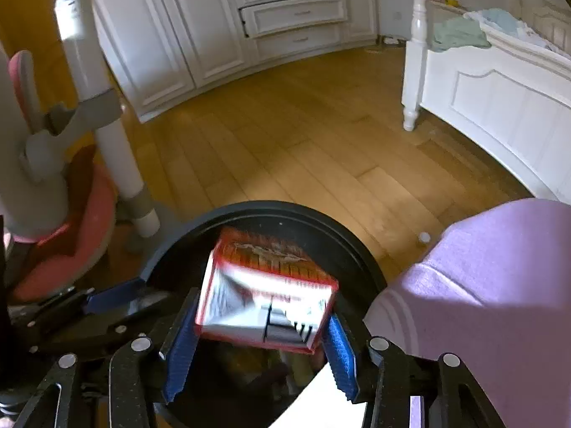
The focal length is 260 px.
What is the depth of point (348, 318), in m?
0.090
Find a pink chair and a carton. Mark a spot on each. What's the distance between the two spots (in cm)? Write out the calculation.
Pink chair: at (45, 204), depth ≈ 38.2 cm
Carton: at (267, 293), depth ≈ 9.2 cm
Offset in the image plane ≈ 42.5 cm
Depth offset = 38.2 - 9.2 = 29.0 cm
Straight-line distance = √(offset in the image plane² + depth offset²) = √(42.5² + 29.0²) = 51.5 cm
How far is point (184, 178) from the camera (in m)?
1.078
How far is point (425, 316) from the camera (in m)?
0.105
